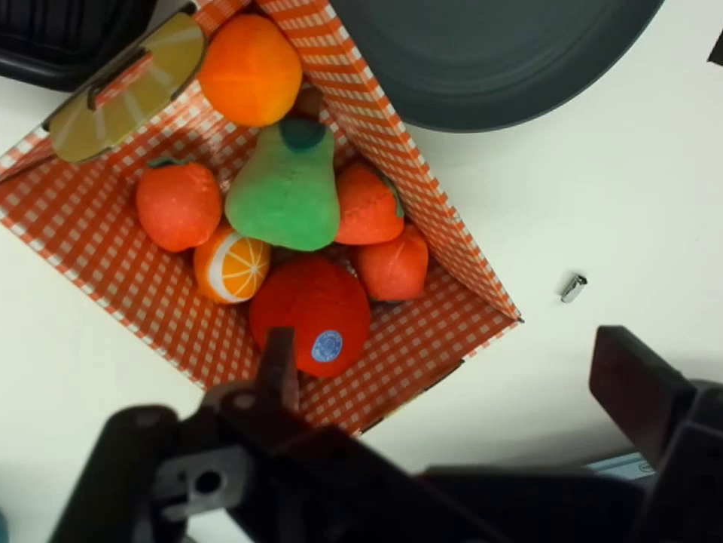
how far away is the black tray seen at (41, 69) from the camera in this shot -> Looks like 0.284 meters.
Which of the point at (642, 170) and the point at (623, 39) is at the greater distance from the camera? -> That would be the point at (642, 170).
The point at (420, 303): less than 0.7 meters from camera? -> Yes.
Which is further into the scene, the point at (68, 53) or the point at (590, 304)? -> That would be the point at (590, 304).
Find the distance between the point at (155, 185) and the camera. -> It's roughly 0.313 meters from the lens.
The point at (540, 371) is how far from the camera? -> Estimated at 0.528 meters.
